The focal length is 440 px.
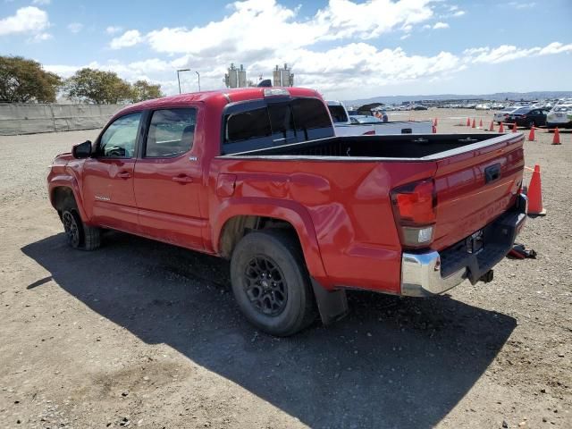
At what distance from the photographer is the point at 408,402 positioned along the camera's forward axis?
2711 mm

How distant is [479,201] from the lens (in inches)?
121

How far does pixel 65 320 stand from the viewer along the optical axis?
13.1ft

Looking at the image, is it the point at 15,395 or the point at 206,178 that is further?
the point at 206,178

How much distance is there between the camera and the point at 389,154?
4500 mm

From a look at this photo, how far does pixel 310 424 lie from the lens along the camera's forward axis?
257 centimetres

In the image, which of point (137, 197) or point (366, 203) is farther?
point (137, 197)

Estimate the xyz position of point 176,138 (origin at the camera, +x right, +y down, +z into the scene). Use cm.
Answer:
(-102, -71, 409)

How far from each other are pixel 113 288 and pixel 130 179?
1.17m

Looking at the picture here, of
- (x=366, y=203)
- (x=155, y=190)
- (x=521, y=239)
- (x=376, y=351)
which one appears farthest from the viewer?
(x=521, y=239)

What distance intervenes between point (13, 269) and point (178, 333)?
9.69 ft

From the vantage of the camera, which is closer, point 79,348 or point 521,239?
point 79,348

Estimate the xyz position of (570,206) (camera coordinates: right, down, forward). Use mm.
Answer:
(4445, -133, 6887)

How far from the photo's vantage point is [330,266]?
2965 millimetres

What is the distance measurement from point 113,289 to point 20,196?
6317mm

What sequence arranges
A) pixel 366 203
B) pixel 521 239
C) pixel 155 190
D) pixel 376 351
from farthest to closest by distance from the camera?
pixel 521 239 > pixel 155 190 > pixel 376 351 > pixel 366 203

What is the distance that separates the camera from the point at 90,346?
11.6 feet

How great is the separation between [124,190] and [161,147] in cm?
78

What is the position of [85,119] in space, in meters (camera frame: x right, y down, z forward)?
(-16.64, -7.89, 36.56)

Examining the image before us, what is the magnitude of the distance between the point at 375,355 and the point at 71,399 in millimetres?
2103

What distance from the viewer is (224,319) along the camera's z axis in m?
3.89

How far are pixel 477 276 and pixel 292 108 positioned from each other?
251 cm

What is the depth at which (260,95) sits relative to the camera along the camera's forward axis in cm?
423
